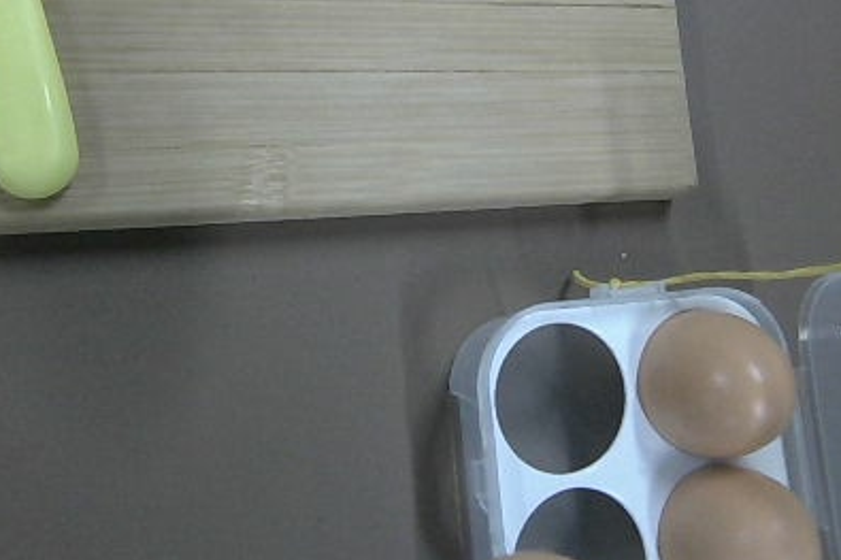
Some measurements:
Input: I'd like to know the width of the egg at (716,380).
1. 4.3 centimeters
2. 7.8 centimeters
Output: 1
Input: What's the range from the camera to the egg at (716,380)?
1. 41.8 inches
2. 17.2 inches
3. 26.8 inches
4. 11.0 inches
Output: 4
